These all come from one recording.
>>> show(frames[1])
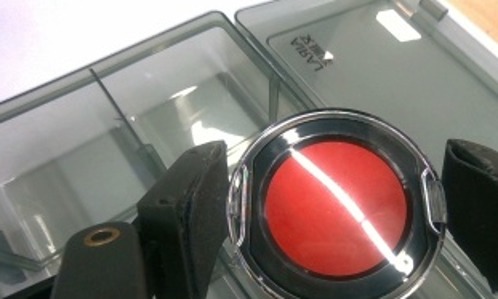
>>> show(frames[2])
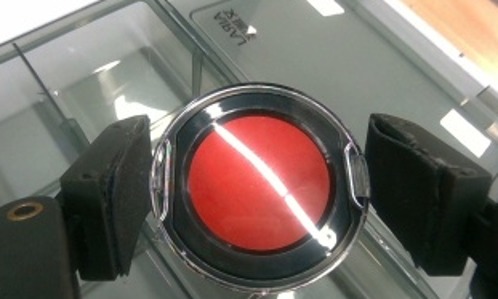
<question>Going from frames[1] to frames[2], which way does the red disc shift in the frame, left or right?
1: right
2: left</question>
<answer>2</answer>
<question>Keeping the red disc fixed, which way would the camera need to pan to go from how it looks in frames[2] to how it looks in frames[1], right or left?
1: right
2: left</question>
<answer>2</answer>
